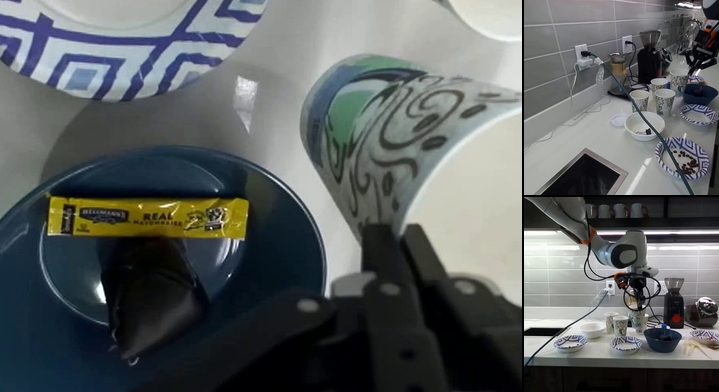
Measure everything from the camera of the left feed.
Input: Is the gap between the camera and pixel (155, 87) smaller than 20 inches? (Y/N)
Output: Y
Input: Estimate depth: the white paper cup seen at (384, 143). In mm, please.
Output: 178 millimeters
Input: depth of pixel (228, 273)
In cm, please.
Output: 37.5 centimeters
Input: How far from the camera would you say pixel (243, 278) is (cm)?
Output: 37.0 centimeters
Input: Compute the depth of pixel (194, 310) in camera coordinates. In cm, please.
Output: 31.9 centimeters
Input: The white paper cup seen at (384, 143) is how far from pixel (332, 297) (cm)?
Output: 6.1 centimeters
